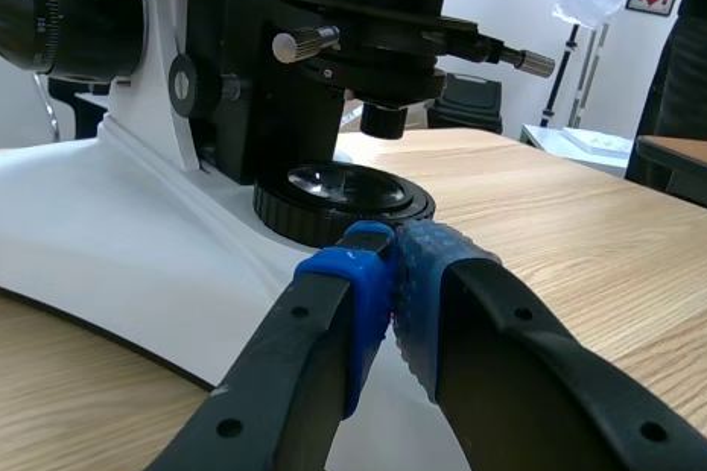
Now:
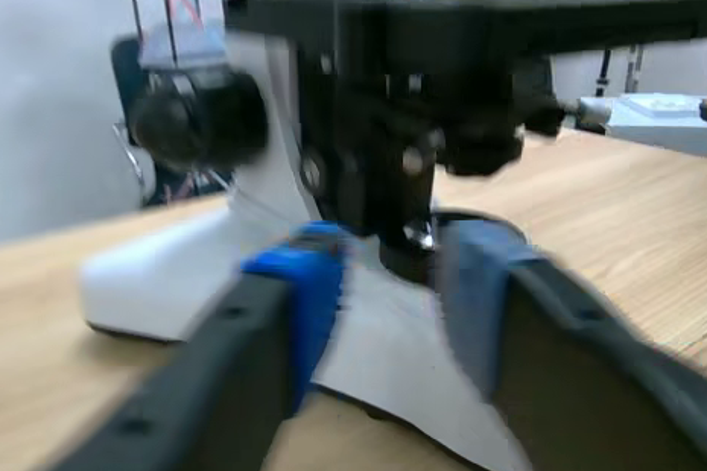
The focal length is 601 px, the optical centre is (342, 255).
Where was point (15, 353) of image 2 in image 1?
out of view
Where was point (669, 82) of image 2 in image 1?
[611, 124]
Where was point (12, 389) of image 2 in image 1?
out of view
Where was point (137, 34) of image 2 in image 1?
out of view
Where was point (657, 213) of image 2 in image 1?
[586, 228]
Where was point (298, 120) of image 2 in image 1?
[179, 25]
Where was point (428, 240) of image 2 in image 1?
[316, 191]
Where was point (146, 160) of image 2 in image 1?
[65, 113]
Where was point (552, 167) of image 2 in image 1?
[486, 170]
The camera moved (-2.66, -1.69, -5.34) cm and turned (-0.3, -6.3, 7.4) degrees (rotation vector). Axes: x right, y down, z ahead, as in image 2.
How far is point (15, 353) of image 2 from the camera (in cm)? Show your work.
Same point in image 1: out of view, so can't triangulate
Depth by eye ≈ 33.2 cm
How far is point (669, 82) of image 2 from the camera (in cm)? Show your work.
Same point in image 1: (611, 124)
Lens distortion: small
Without the rotation = (611, 124) rotated by (0.3, 6.3, -7.4) degrees = (674, 73)
Shift in y = 73 − 82 = -9 px, too small to triangulate
Depth by eye ≈ 244.5 cm
